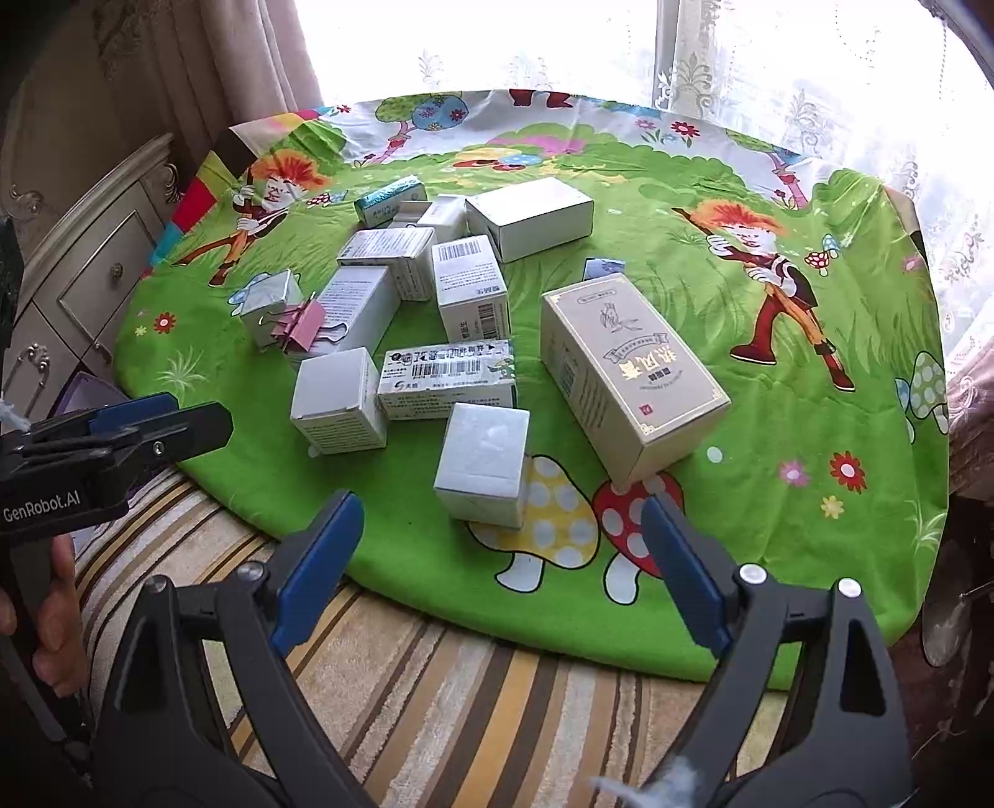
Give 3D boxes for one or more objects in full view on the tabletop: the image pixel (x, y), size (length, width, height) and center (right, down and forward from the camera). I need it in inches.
beige cardboard box: [643, 400]; [3.7, 2.1, 2.0]; [2.5, -0.4, 7.3] in

